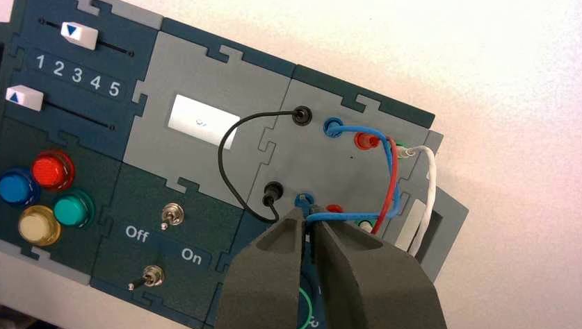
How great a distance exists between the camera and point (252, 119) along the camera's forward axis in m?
0.208

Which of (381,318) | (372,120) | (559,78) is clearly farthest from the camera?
(559,78)

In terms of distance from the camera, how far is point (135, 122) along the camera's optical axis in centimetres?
21.5

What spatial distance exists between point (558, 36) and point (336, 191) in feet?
0.740

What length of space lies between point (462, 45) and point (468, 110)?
55 mm

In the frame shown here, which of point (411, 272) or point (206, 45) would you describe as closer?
point (411, 272)

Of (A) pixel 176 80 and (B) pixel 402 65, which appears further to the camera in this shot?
(B) pixel 402 65

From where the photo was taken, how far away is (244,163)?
8.36 inches

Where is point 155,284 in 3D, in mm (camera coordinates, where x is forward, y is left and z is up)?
(226, 105, -93)

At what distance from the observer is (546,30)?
0.243 meters

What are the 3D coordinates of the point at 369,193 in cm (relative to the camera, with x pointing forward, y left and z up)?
(20.7, -5.5, -2.1)

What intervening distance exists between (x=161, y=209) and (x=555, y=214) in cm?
33.9

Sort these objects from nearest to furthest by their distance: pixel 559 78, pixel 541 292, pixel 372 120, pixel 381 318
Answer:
pixel 381 318, pixel 372 120, pixel 559 78, pixel 541 292

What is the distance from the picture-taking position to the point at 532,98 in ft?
0.829

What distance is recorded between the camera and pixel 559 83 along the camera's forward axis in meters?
0.250

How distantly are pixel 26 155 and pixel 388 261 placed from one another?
0.276m

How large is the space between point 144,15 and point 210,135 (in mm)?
95

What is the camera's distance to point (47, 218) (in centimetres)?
22.5

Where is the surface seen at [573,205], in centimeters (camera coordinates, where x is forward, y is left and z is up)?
(26.4, -25.0, -3.6)

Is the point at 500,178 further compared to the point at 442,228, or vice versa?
the point at 500,178

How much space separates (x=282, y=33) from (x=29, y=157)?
0.748ft

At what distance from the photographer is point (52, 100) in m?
0.218

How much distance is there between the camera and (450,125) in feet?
0.855
